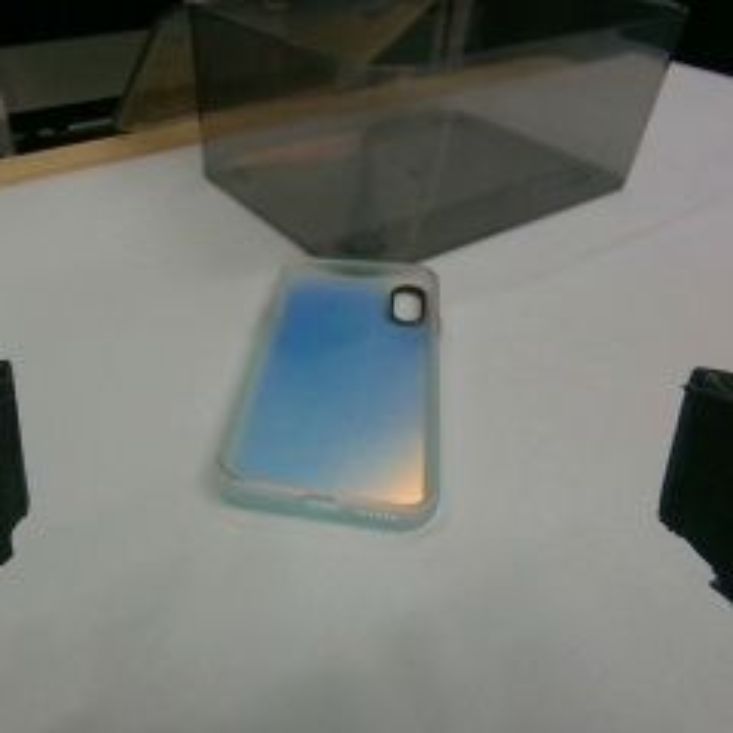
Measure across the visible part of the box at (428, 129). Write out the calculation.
Real size ~ 25.4 cm
Endpoints: (203, 129), (642, 129)
Apparent size = 642 - 203 = 439 px
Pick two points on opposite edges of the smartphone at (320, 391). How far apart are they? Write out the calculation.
Real size ~ 7.5 cm
Endpoints: (243, 388), (435, 397)
Apparent size = sqrt((435 - 243)**2 + (397 - 388)**2) = 192 px
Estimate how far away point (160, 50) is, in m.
0.416
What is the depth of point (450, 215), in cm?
32.8
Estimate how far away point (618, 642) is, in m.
0.182
